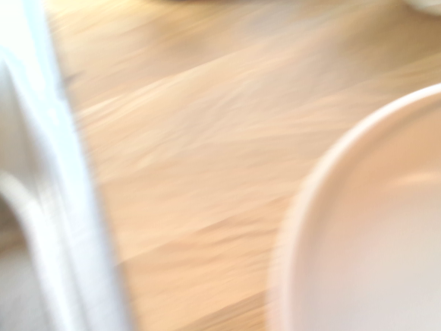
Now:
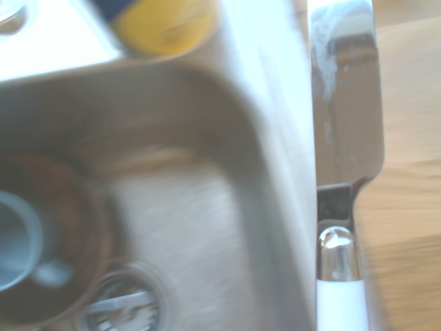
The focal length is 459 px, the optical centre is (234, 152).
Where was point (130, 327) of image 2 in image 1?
out of view
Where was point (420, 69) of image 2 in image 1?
[198, 121]
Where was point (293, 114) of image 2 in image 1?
[67, 194]
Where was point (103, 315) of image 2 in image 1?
out of view
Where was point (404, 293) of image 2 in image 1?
out of view
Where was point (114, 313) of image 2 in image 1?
out of view
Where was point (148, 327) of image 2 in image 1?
out of view
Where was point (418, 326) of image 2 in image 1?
out of view
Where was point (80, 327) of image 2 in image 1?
out of view
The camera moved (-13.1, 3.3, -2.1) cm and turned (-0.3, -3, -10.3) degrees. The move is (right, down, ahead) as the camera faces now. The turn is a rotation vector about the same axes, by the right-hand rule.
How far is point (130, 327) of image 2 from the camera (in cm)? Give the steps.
Same point in image 1: out of view, so can't triangulate
Depth by eye ≈ 49.6 cm
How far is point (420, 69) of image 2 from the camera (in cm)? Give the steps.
Same point in image 1: (198, 121)
Lens distortion: small
Without the rotation = (198, 121) rotated by (0.3, 3, 10.3) degrees = (228, 115)
Parallax in x = 228 - 420 = -192 px
Pixels from centre = 228 - 234 = -6 px
Depth = (focal length · move right - pixels from centre · move ahead) / parallax = (459 · (-13.1) - (-6) · (-2.1)) / (-192) = (-6012.9 - 12.6) / (-192) = -6025.5 / (-192) = 31.4 cm
